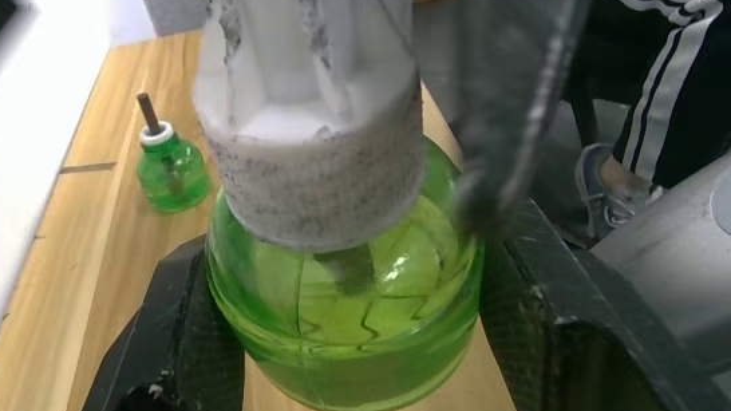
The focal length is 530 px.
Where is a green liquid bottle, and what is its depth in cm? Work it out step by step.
Position in the image: (300, 312)
Opposite edges: (230, 320), (480, 257)
Size in pixels = √((480 - 230)² + (320 - 257)²) = 258 px
Physical size ≈ 3.6 cm
Depth = focal length × physical size / size in pixels = 530 × 3.6 / 258 = 7.4 cm
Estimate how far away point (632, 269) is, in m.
0.29
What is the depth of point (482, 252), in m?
0.08
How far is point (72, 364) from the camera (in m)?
0.28
